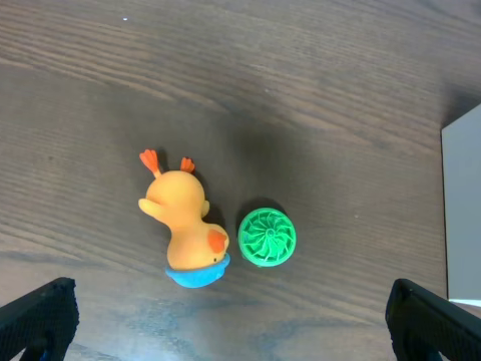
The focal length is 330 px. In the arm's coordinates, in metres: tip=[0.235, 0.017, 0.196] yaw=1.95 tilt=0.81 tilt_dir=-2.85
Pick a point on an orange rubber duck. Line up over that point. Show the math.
Orange rubber duck: at (186, 215)
Spot straight below the gripper: (204, 298)
Offset right in the image ≈ -0.018 m
Offset up in the image ≈ 0.064 m
Image right, in the arm's axes = (cos(yaw), sin(yaw)) = (cos(1.95), sin(1.95)) = (-0.370, 0.929)
Image up, in the arm's axes = (-sin(yaw), cos(yaw)) = (-0.929, -0.370)
Move = offset right × image right + offset up × image up = -0.018 × (-0.370, 0.929) + 0.064 × (-0.929, -0.370) = (-0.053, -0.040) m
Goal = tip + move = (0.235, 0.017) + (-0.053, -0.040) = (0.182, -0.023) m
Distance to move = √((-0.053)² + (-0.040)²) = 0.066 m
Lined up to begin with (within 0.02 m)? 0.066 ≥ 0.02, so no
